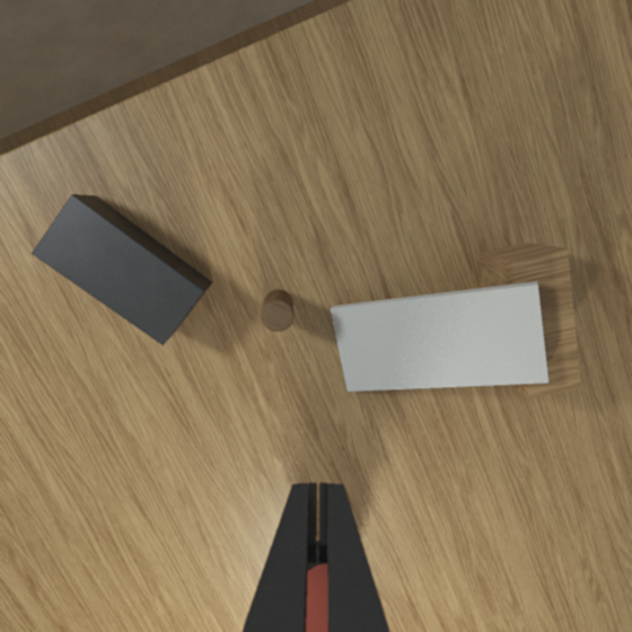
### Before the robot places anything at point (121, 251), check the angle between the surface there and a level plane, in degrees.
0°

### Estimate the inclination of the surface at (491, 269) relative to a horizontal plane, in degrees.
90°

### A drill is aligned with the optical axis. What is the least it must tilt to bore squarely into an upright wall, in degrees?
77°

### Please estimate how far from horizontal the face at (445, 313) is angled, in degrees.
25°

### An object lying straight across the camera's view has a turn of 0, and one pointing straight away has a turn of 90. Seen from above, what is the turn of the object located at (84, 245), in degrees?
38°

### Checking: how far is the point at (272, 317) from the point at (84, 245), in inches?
6.7 inches

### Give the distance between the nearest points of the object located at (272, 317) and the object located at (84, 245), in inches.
2.1 inches

